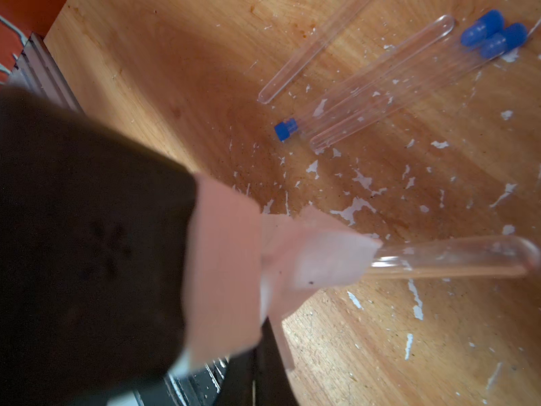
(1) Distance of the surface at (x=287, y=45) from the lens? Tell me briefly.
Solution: The camera sees the surface at (x=287, y=45) at a depth of 23.9 centimeters.
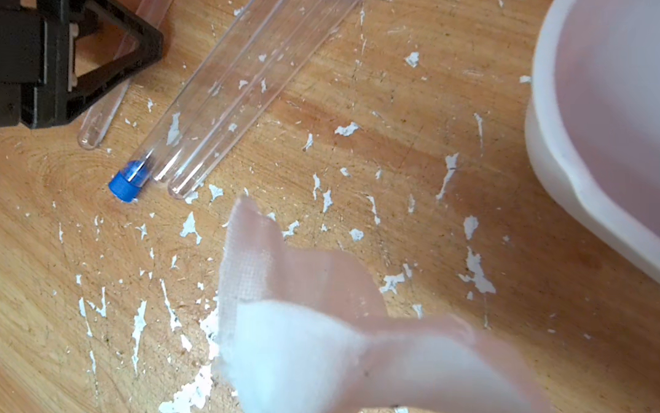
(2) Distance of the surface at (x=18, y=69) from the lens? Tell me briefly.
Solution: The camera sees the surface at (x=18, y=69) at a depth of 16.8 centimeters.
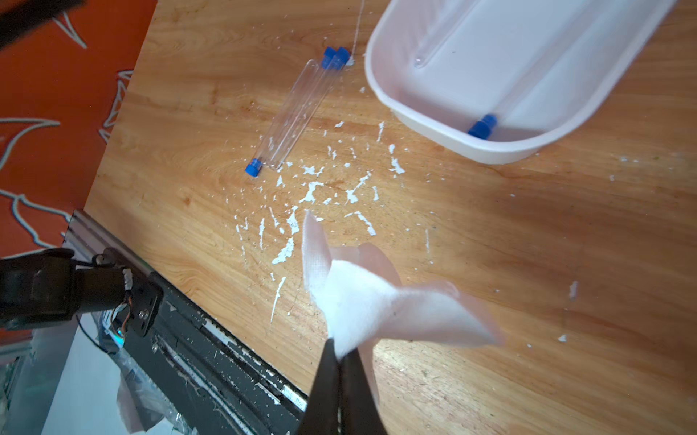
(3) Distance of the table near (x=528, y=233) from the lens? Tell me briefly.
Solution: The camera sees the table near (x=528, y=233) at a depth of 19.3 centimeters.
